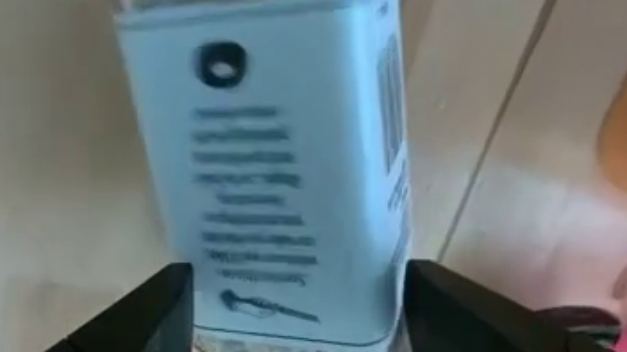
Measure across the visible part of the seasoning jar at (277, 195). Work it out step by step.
Actual size ≈ 4.6 cm
Edges: (162, 214), (407, 174)
Size in pixels = √((407 - 162)² + (214 - 174)²) = 248 px
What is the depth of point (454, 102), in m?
0.160
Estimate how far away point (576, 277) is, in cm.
19.8
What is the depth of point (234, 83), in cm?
9.4
